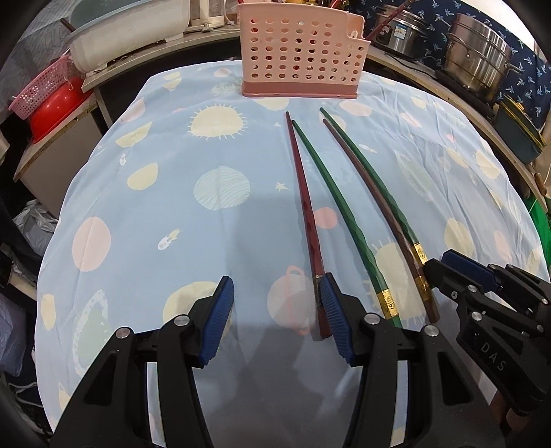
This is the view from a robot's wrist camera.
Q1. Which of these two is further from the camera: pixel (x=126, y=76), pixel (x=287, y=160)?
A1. pixel (x=126, y=76)

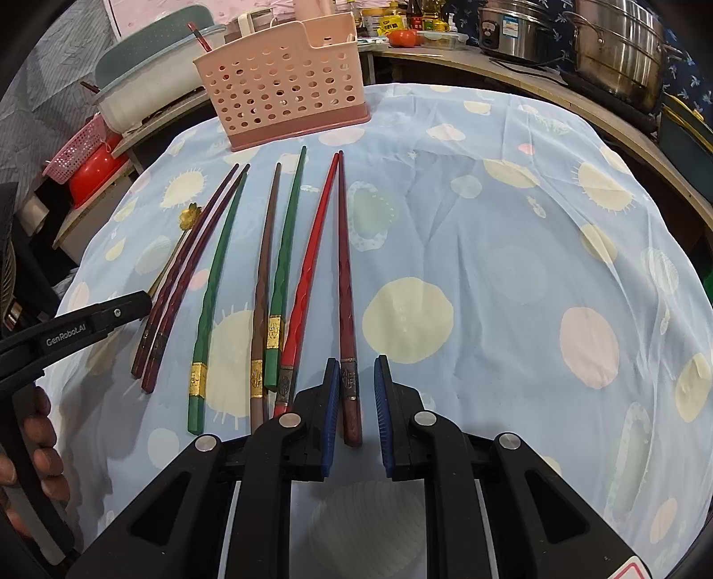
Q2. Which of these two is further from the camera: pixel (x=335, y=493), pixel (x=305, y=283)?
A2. pixel (x=305, y=283)

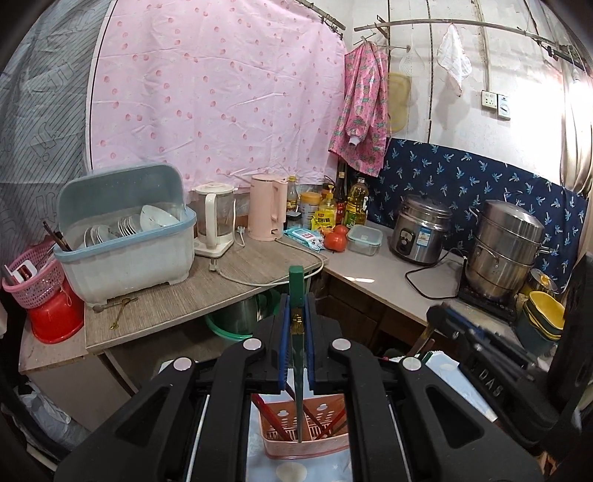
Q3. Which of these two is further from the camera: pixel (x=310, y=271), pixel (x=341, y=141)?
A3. pixel (x=341, y=141)

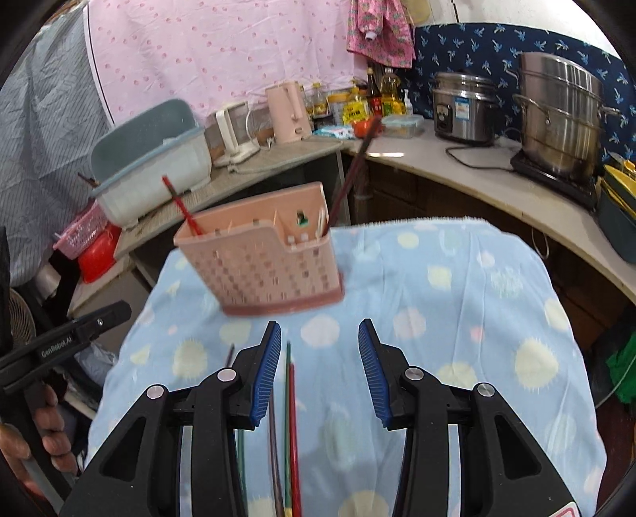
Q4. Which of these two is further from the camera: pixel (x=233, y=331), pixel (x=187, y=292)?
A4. pixel (x=187, y=292)

